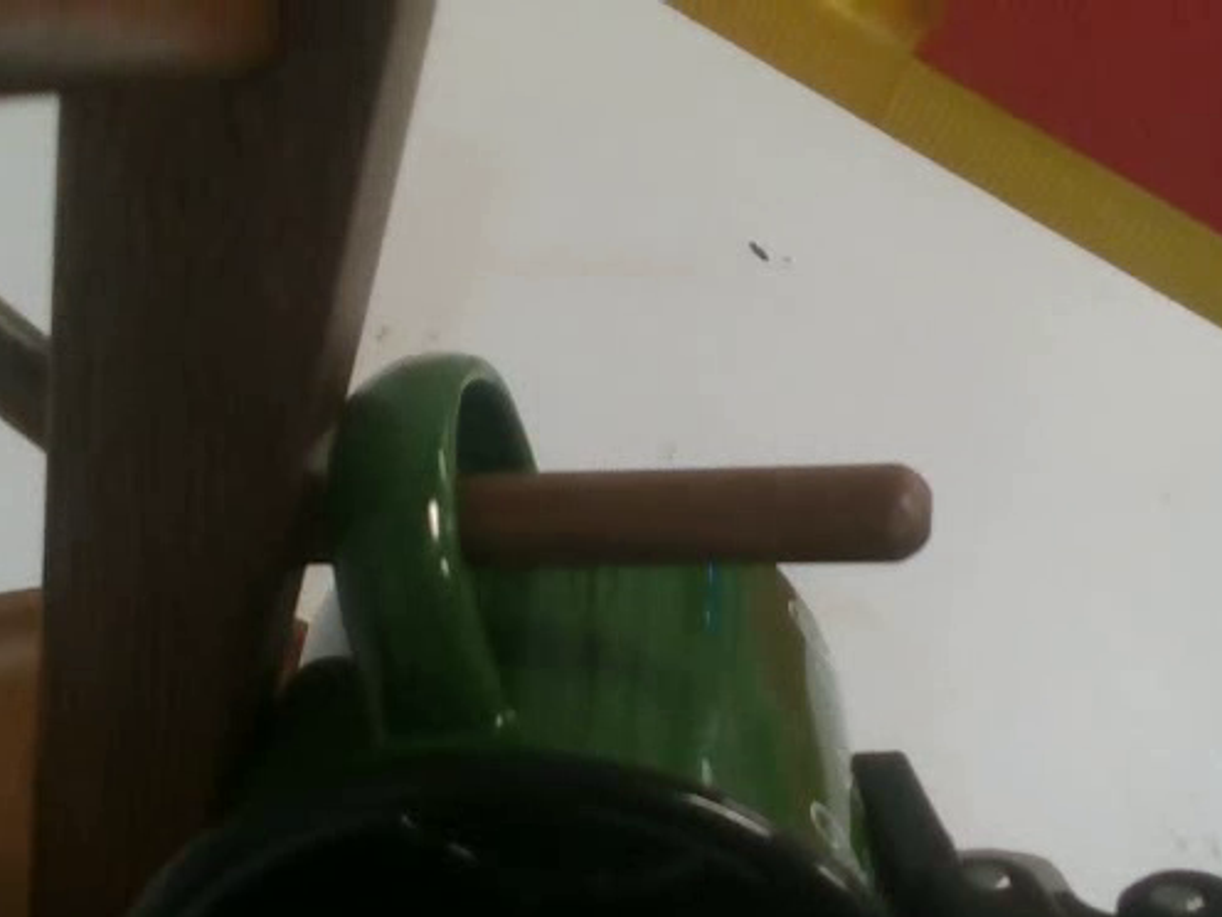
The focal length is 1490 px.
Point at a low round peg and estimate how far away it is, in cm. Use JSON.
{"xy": [705, 513], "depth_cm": 14.0}
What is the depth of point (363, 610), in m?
0.141
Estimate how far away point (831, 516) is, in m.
0.136
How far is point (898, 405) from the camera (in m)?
0.424
